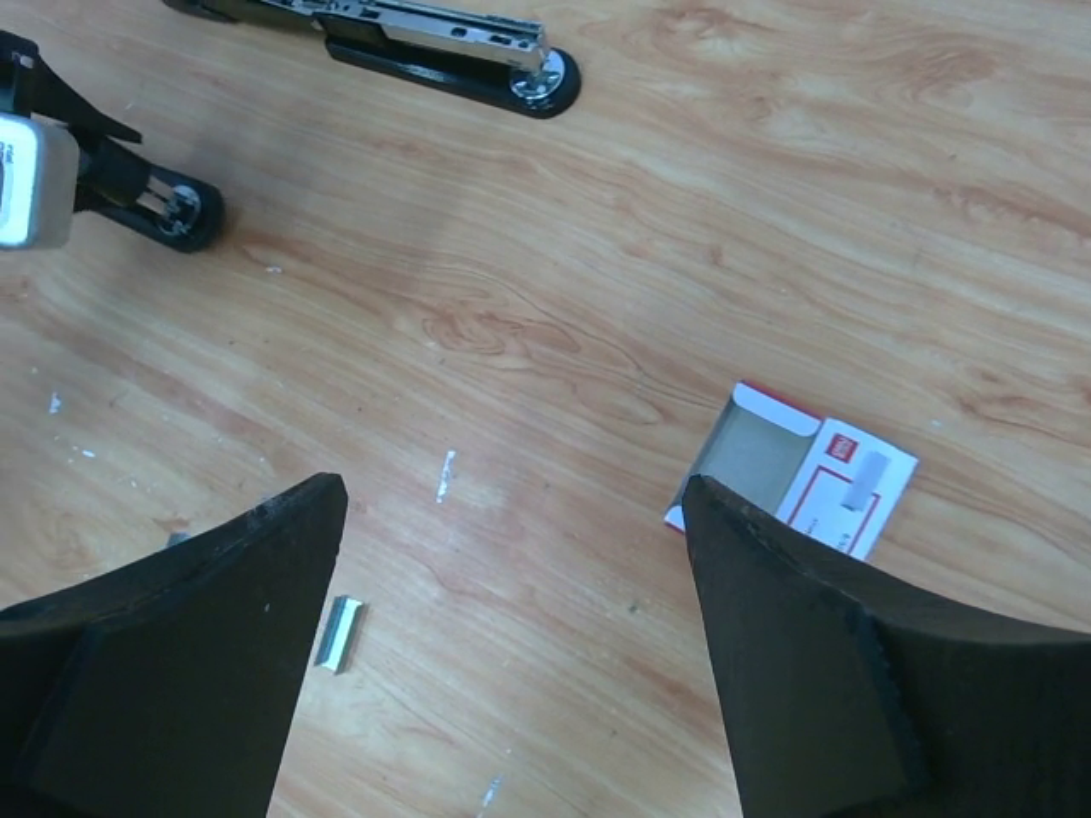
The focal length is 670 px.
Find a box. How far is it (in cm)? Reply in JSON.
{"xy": [824, 476], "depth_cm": 27.1}
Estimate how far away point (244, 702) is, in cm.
10.0
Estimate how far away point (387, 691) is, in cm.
31.3
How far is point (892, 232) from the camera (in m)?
0.292
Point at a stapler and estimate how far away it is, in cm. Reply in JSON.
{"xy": [486, 58], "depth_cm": 33.3}
